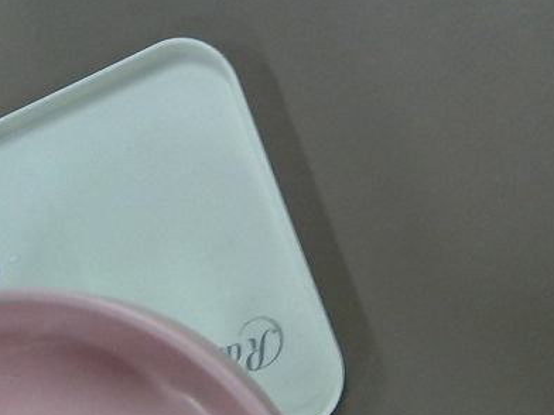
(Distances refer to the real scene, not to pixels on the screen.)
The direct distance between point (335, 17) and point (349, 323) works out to 6 inches.
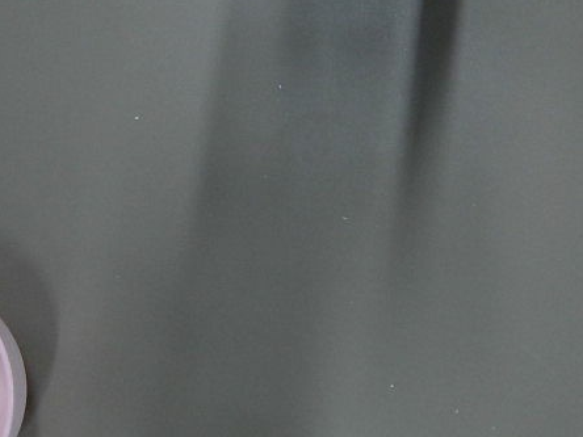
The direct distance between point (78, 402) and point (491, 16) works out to 14 inches.
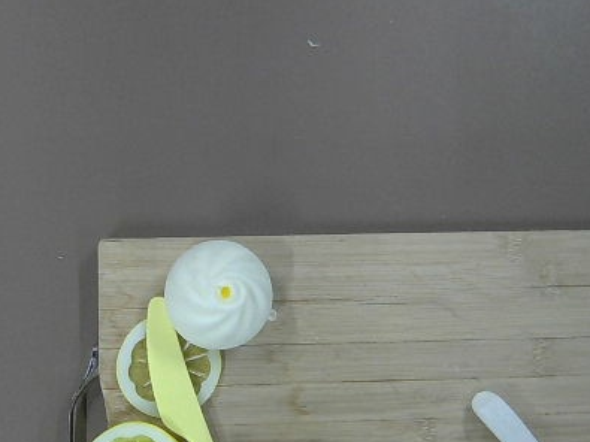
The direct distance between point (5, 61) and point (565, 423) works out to 16 inches.
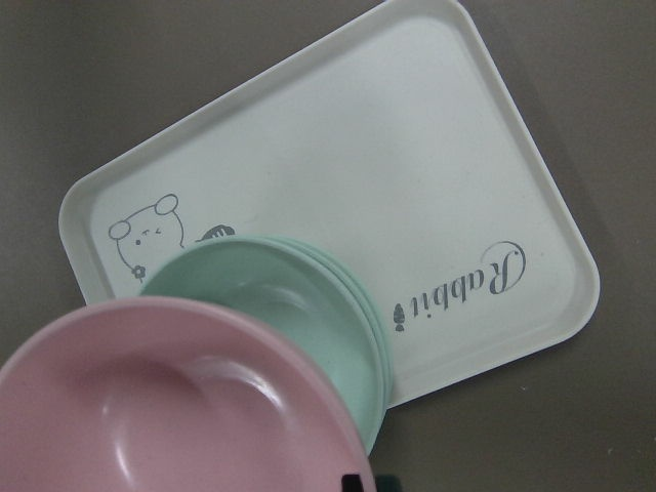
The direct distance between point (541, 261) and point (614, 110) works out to 4 inches.
